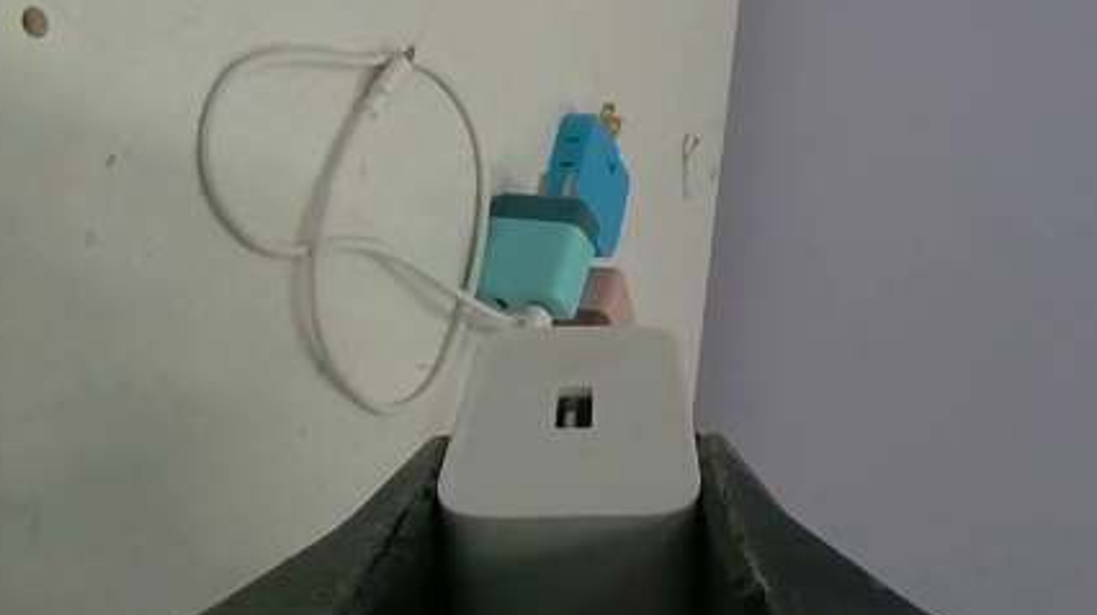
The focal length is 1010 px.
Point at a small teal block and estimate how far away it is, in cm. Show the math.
Location: (536, 263)
Endpoints: (484, 261), (586, 273)
Size in the image = √((586 − 484)² + (273 − 261)²) = 103 px
True size ≈ 4.1 cm
Depth = focal length × true size ÷ size in the image = 1010 × 4.1 ÷ 103 = 40.2 cm
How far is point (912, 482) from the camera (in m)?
0.754
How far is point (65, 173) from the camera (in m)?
0.219
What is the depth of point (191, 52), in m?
0.252
